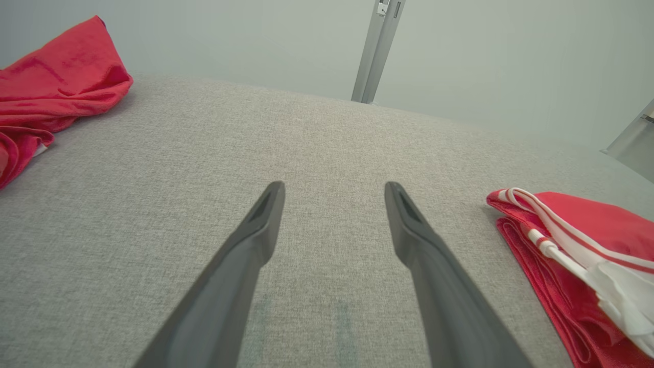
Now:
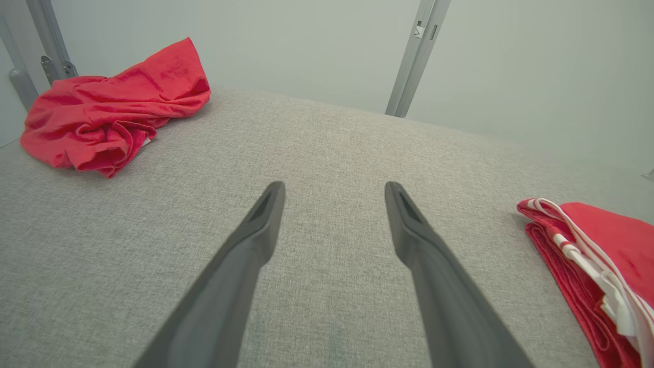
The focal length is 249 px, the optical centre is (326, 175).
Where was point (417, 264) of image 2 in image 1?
on the gripper
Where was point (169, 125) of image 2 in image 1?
[76, 126]
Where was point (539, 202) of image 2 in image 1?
[513, 193]
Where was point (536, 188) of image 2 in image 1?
[505, 176]
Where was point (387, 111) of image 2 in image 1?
[353, 96]
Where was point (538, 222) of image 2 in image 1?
[510, 216]
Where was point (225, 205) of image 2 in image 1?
[133, 227]
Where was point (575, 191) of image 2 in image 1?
[544, 176]
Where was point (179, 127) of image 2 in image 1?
[88, 127]
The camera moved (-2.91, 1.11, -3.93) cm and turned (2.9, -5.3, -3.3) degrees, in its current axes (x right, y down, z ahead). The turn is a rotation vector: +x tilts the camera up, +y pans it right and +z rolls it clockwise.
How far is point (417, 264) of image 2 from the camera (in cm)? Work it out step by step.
Match in image 1: it moves with the camera, so can't triangulate
Estimated depth: about 7.3 cm
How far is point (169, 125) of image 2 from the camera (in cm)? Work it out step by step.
Match in image 1: (76, 126)
Lens distortion: too large to triangulate
Estimated depth: about 29.1 cm
